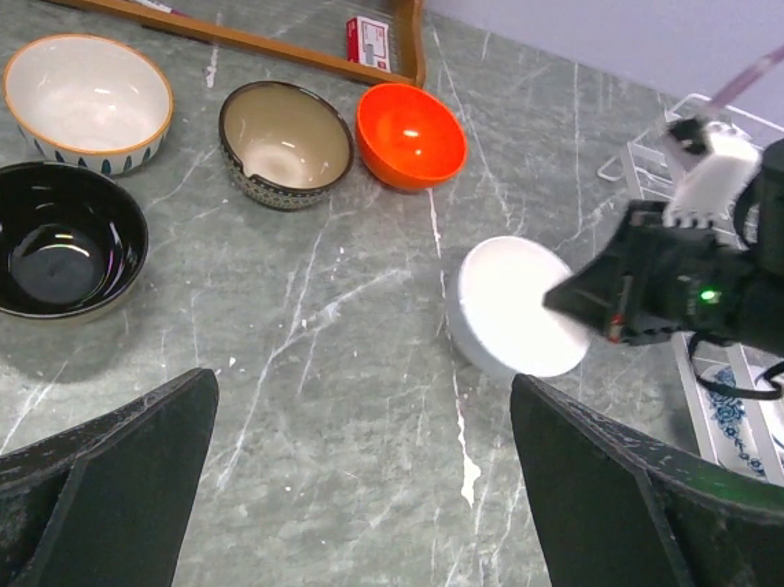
Report the distance the white bowl at pixel (88,100) lies ahead of the fingertips along the gripper's heading.
=> 323 mm.
Report the distance the black bowl at pixel (43,239) lies ahead of the fingertips along the gripper's heading.
=> 192 mm.
Report the distance the orange bowl at pixel (409,135) lies ahead of the fingertips along the gripper's heading.
=> 405 mm.
Report the distance the tan bowl at pixel (287,143) lies ahead of the fingertips along the gripper's heading.
=> 346 mm.
Do I correct left or right to get aligned with the tan bowl at pixel (287,143)?
=> Left.
